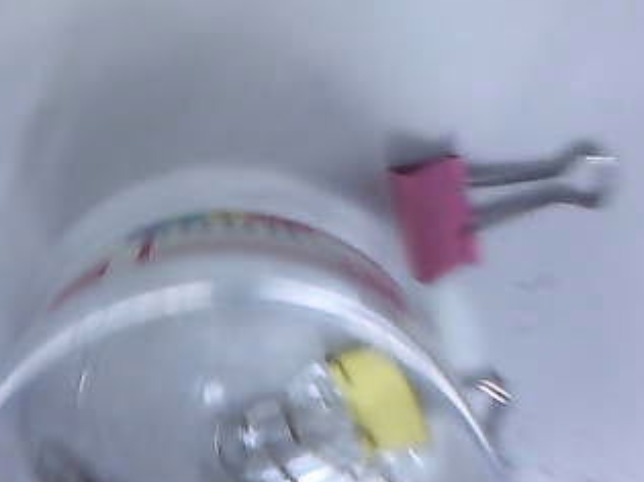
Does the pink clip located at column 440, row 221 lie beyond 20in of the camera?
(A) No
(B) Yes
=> (A)
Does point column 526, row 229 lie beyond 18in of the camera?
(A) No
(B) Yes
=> (A)
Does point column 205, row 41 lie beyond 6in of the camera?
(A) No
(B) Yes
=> (B)
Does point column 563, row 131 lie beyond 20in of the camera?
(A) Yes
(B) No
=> (B)
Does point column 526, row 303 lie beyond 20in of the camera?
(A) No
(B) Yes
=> (A)
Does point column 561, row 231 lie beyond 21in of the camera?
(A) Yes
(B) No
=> (B)
